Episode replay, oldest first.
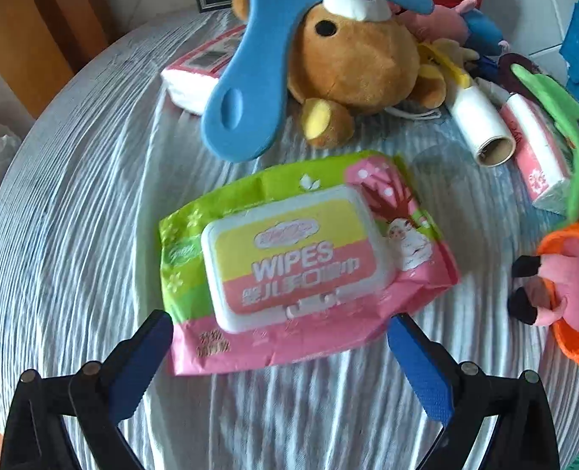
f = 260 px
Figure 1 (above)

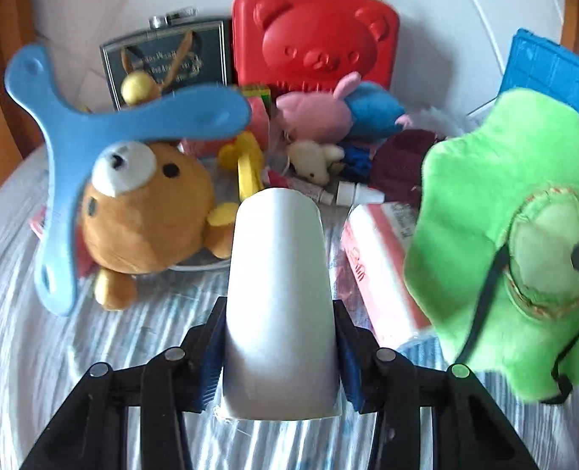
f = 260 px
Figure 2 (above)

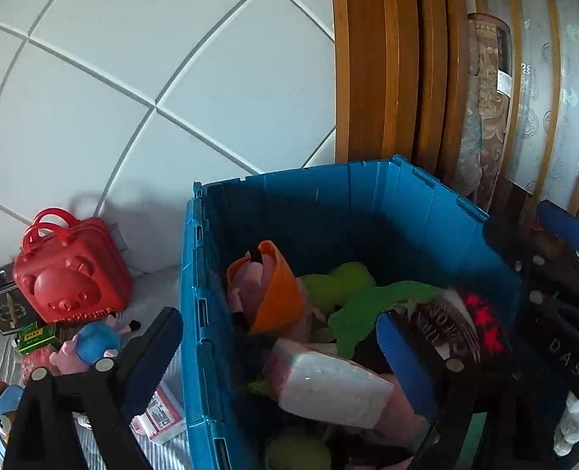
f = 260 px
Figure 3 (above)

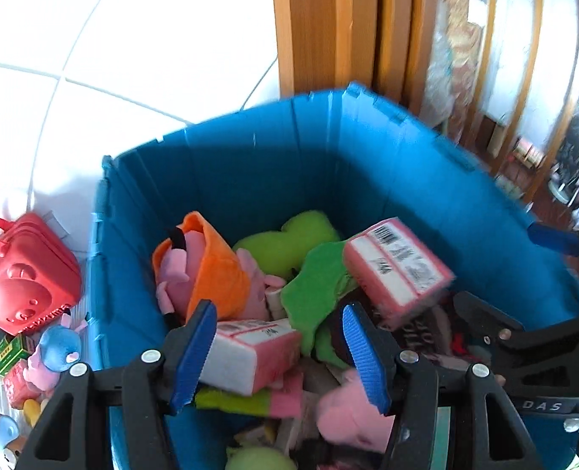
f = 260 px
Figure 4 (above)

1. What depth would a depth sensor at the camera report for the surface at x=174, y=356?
~0.075 metres.
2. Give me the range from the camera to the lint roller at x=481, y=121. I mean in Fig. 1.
~0.146 metres.
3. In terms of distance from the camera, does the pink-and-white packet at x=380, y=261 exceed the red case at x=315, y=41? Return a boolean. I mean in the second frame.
False
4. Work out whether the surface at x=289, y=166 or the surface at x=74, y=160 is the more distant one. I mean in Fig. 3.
The surface at x=289, y=166.
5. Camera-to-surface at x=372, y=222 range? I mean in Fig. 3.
~0.540 metres.
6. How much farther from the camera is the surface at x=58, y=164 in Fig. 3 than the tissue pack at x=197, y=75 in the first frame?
0.246 metres.
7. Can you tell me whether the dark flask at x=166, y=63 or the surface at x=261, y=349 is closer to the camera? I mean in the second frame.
The surface at x=261, y=349.
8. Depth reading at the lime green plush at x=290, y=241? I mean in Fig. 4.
~0.417 metres.
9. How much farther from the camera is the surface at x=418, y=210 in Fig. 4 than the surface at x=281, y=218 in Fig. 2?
0.190 metres.
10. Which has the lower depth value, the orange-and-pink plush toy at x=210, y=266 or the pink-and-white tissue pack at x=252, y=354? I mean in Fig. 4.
The pink-and-white tissue pack.
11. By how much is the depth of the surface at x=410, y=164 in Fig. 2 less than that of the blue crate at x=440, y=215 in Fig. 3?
0.135 metres.
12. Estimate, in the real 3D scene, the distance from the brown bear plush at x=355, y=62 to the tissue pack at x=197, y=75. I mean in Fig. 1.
~0.117 metres.
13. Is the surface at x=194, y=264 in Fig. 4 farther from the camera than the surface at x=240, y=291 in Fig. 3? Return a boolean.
False
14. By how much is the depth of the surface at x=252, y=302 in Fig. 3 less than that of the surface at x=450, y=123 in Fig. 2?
0.137 metres.
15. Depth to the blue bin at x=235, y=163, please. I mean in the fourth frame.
~0.386 metres.
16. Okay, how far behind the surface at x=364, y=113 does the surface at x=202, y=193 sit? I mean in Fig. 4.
~0.055 metres.
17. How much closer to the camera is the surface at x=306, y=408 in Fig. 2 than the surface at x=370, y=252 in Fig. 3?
0.500 metres.
